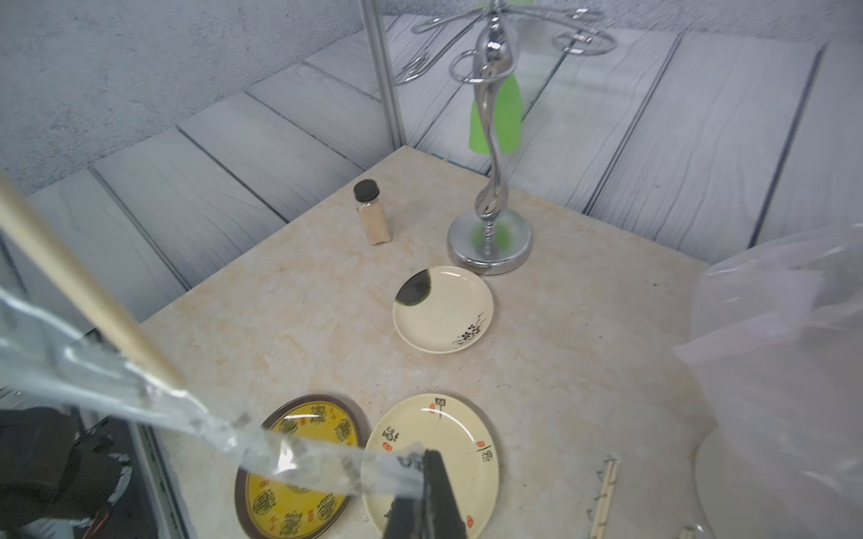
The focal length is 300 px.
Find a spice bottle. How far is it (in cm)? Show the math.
Pixel: (374, 213)
Edges: (363, 179), (379, 243)
Apparent span = √((379 - 363)² + (243 - 179)²) = 66 px
Real span ≈ 11.0 cm
Distance = focal length · real span / apparent span = 300 · 11.0 / 66 = 50.0 cm
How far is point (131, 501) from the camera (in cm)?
35.1
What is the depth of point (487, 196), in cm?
45.7
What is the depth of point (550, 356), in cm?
39.9
